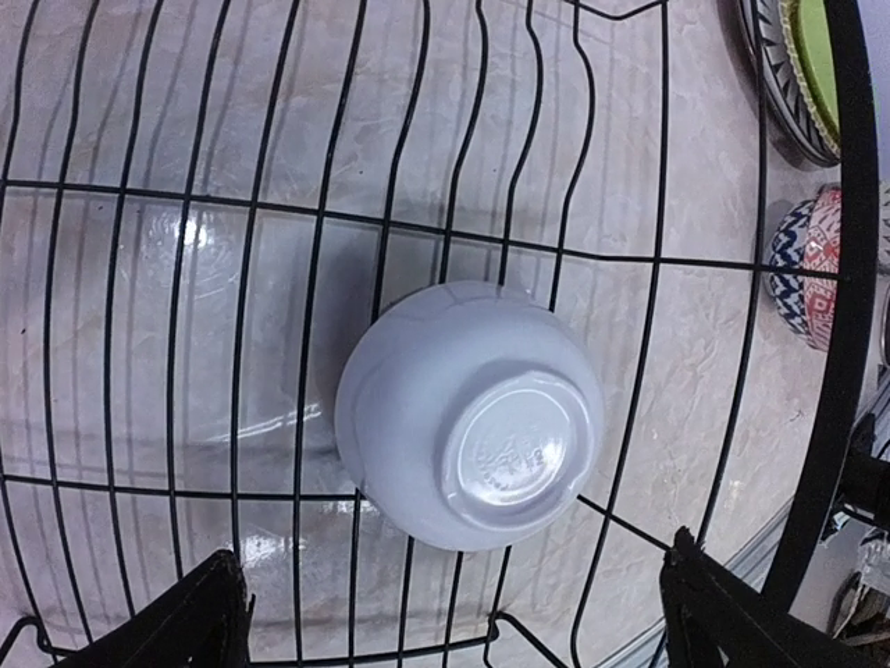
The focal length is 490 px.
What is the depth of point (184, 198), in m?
0.174
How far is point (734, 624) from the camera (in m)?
0.062
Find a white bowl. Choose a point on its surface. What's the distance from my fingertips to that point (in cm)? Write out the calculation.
Where the fingertips would meet: at (452, 578), depth: about 9.4 cm
White bowl: at (467, 420), depth: about 15.2 cm
Forward = object depth - fingertip depth = 15.2 - 9.4 = 5.8 cm
Right of the fingertips: about 0.5 cm
Down from the fingertips: about -2.4 cm
Total distance = sqrt(forward^2 + right^2 + down^2) = sqrt(5.8^2 + 0.5^2 + (-2.4)^2) = 6.3 cm
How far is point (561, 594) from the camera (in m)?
0.284
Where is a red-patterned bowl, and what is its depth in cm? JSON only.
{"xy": [823, 233], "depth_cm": 24.6}
